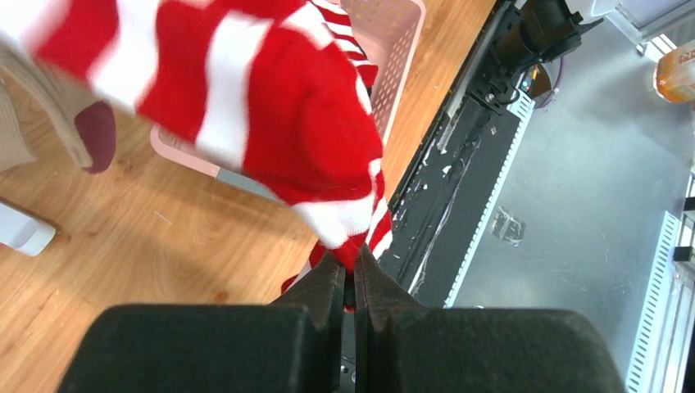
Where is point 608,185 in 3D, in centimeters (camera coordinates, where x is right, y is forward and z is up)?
(44.2, 60.7, 2.6)

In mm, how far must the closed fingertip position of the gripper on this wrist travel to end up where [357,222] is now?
43

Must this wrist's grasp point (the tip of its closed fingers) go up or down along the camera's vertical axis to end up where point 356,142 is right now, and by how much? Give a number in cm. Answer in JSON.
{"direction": "up", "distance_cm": 3.5}

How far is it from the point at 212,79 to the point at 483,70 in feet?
1.784

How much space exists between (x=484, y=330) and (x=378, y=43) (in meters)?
0.508

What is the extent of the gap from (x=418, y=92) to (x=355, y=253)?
0.435 meters

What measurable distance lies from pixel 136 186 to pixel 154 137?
0.309 feet

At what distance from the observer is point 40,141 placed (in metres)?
0.346

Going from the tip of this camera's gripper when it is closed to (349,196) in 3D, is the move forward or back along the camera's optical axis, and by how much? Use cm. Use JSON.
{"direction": "back", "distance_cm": 4.5}

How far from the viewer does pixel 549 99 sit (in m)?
0.590

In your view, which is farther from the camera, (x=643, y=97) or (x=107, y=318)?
(x=643, y=97)

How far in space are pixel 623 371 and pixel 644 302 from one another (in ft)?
0.410

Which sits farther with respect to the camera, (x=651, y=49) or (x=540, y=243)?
(x=651, y=49)

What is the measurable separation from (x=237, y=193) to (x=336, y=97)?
1.085 feet

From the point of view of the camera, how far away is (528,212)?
0.537 metres

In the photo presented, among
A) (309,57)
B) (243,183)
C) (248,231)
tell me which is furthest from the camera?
(248,231)

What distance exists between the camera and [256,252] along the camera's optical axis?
399 mm

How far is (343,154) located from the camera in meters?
0.098

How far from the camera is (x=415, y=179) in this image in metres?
0.483

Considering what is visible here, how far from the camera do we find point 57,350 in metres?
0.326

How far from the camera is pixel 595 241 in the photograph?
576 mm

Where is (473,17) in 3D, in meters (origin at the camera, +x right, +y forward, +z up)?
(0.193, 0.566, 0.295)

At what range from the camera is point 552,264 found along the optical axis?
538mm

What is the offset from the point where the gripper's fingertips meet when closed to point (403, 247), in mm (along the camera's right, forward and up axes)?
(65, 311, -43)

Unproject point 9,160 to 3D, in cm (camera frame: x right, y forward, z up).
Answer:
(-32.4, 32.9, 3.7)

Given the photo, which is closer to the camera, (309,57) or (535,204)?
(309,57)

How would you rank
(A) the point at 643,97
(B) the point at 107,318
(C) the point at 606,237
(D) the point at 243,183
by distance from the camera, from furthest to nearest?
(A) the point at 643,97
(C) the point at 606,237
(D) the point at 243,183
(B) the point at 107,318
